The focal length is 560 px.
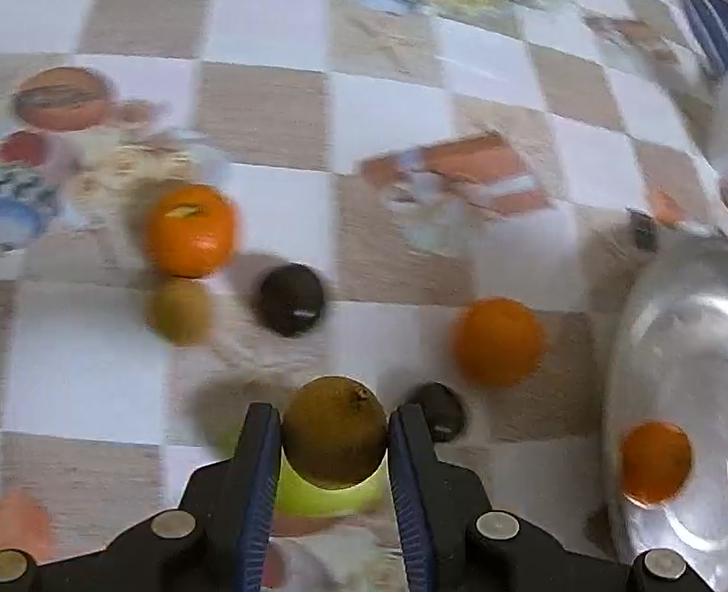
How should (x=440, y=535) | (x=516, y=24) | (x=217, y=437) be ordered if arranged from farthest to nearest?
(x=516, y=24) > (x=217, y=437) > (x=440, y=535)

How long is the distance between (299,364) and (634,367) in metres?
0.170

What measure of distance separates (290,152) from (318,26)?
88 millimetres

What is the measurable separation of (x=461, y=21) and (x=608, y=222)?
0.498 ft

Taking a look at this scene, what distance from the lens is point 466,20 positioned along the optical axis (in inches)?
12.46

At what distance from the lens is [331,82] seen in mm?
269

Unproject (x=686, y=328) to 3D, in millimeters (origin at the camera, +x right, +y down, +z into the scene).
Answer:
(186, 20, 282)

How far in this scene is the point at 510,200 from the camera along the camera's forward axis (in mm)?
276

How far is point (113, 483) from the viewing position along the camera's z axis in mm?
184

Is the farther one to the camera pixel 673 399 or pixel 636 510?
pixel 673 399

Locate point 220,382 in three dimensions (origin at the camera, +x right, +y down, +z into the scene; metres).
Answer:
(-0.055, 0.034, 0.208)

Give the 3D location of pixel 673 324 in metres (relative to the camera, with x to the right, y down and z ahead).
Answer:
(0.174, 0.017, 0.279)

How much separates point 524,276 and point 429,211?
5.6cm

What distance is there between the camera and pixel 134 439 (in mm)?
192

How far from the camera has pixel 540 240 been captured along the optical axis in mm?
273

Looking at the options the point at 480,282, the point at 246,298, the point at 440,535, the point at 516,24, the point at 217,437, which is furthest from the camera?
the point at 516,24

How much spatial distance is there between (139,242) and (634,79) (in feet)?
1.142

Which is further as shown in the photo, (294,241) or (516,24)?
(516,24)

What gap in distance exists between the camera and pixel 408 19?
0.302m

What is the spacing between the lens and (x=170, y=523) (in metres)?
0.073

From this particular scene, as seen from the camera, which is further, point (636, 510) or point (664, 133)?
point (664, 133)

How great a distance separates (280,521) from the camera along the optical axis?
197 mm

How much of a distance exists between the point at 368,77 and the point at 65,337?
0.639ft
